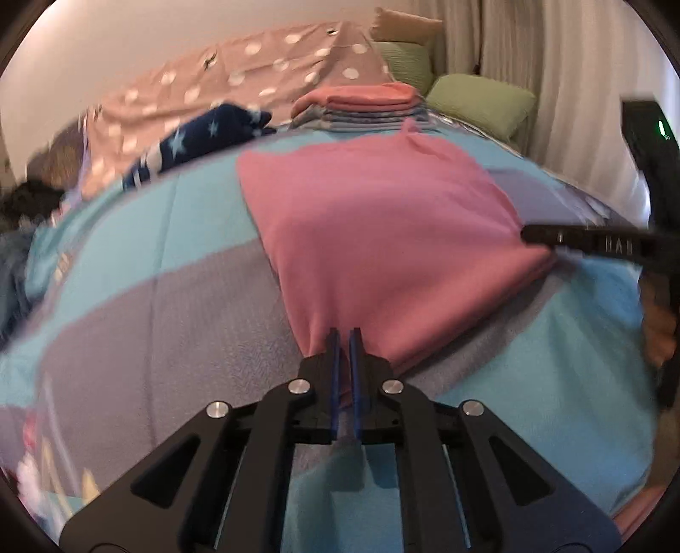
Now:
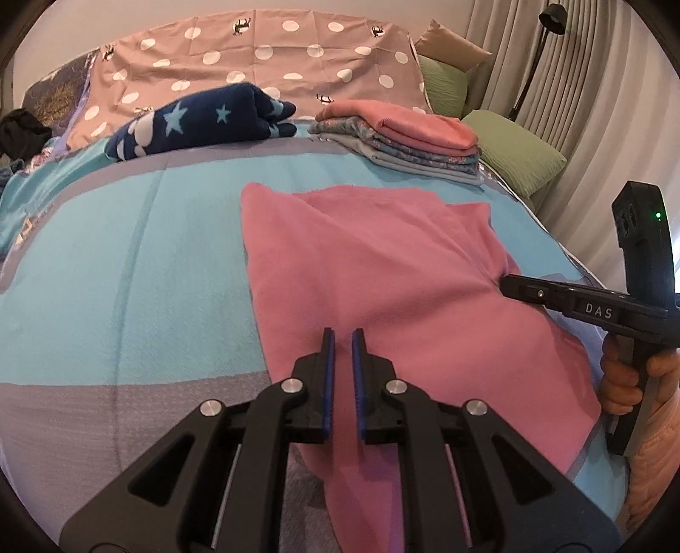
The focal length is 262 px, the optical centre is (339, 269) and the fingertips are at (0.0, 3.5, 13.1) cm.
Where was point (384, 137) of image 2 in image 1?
[335, 109]
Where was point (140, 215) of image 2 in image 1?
[165, 213]
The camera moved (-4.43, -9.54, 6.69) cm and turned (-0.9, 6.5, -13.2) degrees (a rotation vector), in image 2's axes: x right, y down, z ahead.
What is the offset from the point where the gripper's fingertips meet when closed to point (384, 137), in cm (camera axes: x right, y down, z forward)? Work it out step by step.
Match in image 1: (335, 109)
Lens distortion: large, but it mostly cancels out here
Corrected for the turn = (335, 109) rotated by (0.9, -6.5, 13.2) degrees = (343, 103)
Parallax in x = 343 - 384 = -41 px
Pixels from centre = 343 - 339 = 4 px
Depth = (focal length * move right - pixels from centre * move ahead) / parallax = (262 * (-4.43) - 4 * 6.69) / (-41) = (-1160.66 - 26.76) / (-41) = -1187.42 / (-41) = 29.0 cm
Right of the camera: about 5.5 cm
Down from the camera: about -16.3 cm
Offset = (right, down, depth) - fingertips = (5.5, -16.3, 29.0) - (0.0, 3.5, 13.1) = (5.5, -19.8, 15.9) cm
Would the fingertips close on that exact spot? no
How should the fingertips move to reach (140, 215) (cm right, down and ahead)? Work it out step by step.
Match in image 1: (165, 213)
Lens distortion: too large to triangulate
Depth: about 18.3 cm
Right of the camera: about -18.0 cm
Down from the camera: about -4.9 cm
Offset = (right, down, depth) - fingertips = (-18.0, -4.9, 18.3) - (0.0, 3.5, 13.1) = (-18.0, -8.4, 5.2) cm
Would the fingertips close on that exact spot? no
